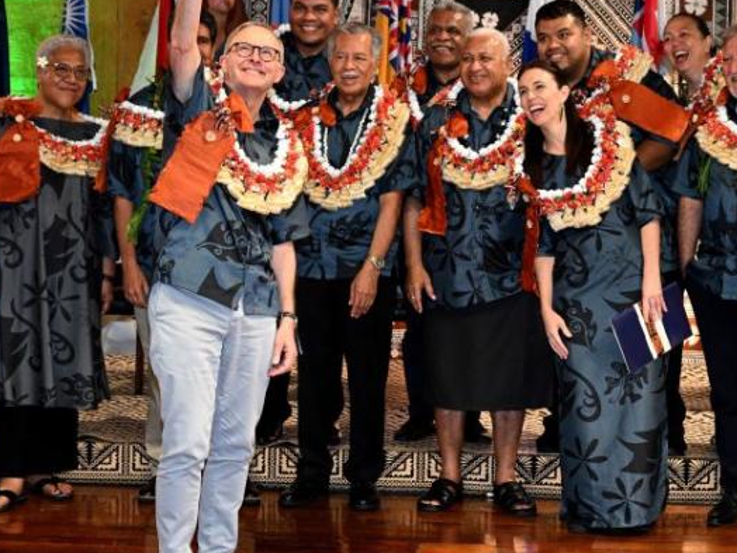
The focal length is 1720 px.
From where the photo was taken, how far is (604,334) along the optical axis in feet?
16.7

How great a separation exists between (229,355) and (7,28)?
4762 mm

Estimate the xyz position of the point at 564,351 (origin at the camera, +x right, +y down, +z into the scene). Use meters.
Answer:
(0.58, 0.22, 5.11)

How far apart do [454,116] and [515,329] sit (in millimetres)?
686

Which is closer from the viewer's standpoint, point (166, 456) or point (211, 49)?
point (166, 456)

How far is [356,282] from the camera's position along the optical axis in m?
5.37

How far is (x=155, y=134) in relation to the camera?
206 inches

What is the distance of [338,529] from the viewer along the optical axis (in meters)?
5.29

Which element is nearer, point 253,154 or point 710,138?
point 253,154

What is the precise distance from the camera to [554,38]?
5.41 m

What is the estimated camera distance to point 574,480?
5.21 meters

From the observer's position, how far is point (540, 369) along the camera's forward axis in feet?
17.5

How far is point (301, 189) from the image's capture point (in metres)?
4.37

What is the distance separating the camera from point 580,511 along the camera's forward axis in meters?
5.21

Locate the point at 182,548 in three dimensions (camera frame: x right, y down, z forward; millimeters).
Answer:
(-458, 668, 4273)

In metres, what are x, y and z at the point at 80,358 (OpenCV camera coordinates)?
(-0.90, 0.26, 5.46)

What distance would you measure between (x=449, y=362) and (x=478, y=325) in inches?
5.7

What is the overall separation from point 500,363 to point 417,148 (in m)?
0.73

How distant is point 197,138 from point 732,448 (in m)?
2.12

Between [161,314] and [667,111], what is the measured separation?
1978 mm

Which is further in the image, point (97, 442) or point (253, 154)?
point (97, 442)
